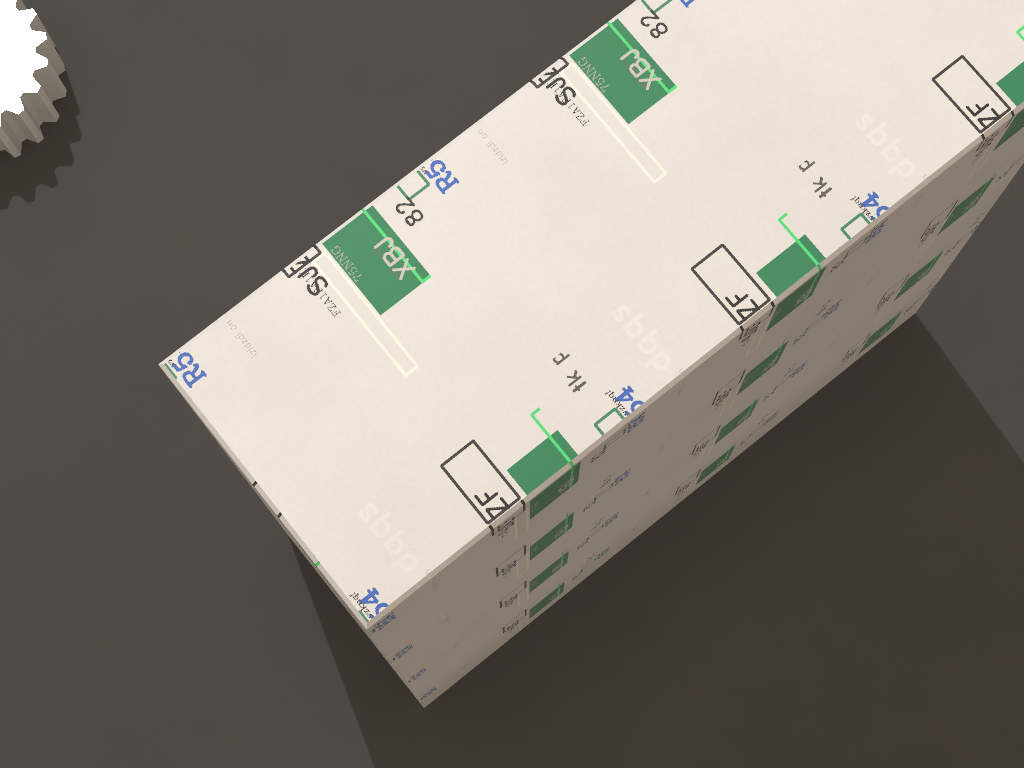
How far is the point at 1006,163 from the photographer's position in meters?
0.421

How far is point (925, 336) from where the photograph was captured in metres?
0.563

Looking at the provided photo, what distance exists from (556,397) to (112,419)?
23.2cm

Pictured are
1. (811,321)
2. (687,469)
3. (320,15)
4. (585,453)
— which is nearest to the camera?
(585,453)

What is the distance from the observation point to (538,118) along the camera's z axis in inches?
14.50

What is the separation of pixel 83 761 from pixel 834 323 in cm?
22.8

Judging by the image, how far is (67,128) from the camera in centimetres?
57.7

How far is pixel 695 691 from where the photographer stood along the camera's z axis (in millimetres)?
543

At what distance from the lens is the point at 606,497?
429 millimetres

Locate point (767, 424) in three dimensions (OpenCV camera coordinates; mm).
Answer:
(65, 10, 539)

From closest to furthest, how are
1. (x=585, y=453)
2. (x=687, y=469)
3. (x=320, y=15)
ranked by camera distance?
(x=585, y=453) < (x=687, y=469) < (x=320, y=15)

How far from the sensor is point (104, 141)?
577mm

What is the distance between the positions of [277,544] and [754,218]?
8.89 inches

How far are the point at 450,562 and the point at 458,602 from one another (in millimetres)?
54

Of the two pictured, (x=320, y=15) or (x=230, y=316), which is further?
(x=320, y=15)

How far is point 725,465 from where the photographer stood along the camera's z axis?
554 millimetres

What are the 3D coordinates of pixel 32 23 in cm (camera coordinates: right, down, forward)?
(-12.7, -9.5, 56.1)

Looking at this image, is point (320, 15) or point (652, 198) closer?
point (652, 198)

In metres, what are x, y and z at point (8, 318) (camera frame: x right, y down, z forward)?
(-0.135, -0.018, 0.566)

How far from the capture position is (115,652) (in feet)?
1.793

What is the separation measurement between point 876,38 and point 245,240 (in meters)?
0.242

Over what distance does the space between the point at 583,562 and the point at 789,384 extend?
0.066 meters

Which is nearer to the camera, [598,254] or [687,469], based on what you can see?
[598,254]
